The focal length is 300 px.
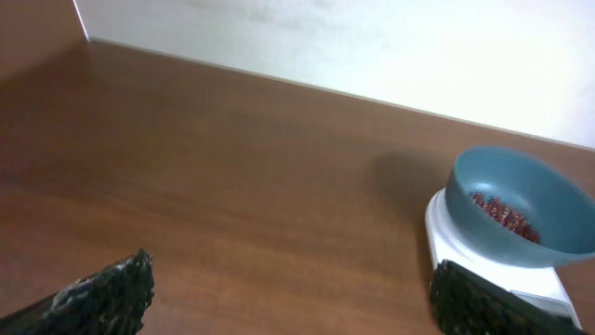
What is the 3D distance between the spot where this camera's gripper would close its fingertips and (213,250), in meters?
0.28

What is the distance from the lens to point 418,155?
0.55 meters

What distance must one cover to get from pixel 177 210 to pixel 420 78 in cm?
53.1

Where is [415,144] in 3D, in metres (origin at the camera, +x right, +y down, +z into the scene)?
(0.221, -0.044, 0.568)

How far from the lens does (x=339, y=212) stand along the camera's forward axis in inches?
16.54

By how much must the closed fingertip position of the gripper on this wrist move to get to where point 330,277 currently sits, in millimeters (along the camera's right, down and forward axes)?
(39, 93, 253)

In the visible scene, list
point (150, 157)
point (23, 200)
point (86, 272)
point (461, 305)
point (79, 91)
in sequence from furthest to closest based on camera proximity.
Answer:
point (79, 91) → point (150, 157) → point (23, 200) → point (86, 272) → point (461, 305)

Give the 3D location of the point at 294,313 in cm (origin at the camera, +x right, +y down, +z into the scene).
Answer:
(-0.4, 15.1, 31.2)

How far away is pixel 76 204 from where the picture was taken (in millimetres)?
366

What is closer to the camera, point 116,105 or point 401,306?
point 401,306

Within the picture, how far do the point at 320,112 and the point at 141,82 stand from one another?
352mm

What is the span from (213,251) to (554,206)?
1.420 ft

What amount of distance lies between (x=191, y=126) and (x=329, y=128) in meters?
0.24

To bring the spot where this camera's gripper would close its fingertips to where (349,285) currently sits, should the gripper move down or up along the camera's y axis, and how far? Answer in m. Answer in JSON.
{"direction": "down", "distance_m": 0.100}

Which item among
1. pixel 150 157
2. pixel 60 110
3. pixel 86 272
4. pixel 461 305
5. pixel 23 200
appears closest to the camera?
pixel 461 305

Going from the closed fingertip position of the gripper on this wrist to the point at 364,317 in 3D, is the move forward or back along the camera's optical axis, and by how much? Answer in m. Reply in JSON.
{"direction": "forward", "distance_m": 0.225}

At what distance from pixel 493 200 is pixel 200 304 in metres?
0.40

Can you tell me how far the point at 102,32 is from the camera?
67.2 cm

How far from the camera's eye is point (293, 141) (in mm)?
519

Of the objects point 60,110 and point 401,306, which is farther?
point 60,110

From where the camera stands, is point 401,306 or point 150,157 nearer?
point 401,306

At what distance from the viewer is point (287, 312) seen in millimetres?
312

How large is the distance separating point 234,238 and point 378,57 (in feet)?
1.51

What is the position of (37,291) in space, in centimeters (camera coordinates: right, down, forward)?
(-25.3, 12.0, 29.0)

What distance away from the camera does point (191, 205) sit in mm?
391

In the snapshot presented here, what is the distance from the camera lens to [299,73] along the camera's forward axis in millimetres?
659

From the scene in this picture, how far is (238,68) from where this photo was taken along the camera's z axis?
0.68 meters
